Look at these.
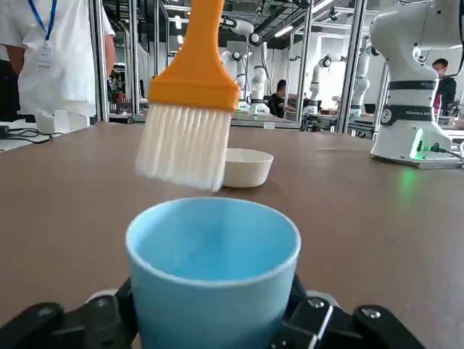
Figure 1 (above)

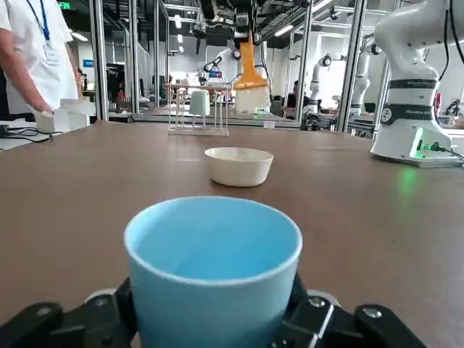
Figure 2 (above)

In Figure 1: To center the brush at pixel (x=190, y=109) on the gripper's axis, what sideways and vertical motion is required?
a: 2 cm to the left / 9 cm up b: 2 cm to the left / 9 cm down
a
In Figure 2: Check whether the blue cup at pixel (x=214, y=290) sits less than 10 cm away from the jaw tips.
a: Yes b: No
a
